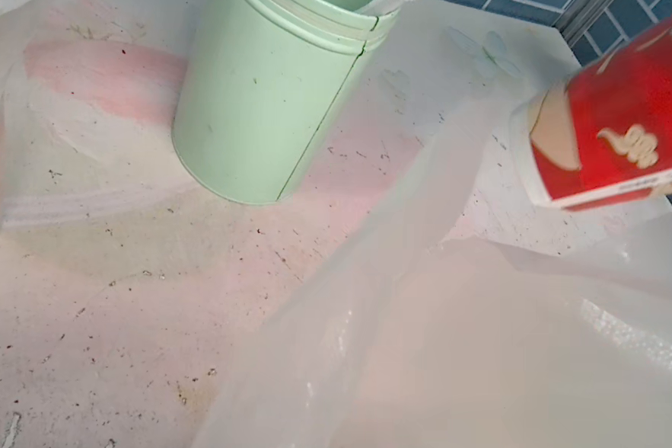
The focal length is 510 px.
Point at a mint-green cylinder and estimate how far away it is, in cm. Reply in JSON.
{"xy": [285, 44], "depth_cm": 27.7}
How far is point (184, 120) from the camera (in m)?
0.350
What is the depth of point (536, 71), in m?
0.694
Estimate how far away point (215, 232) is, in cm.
34.9
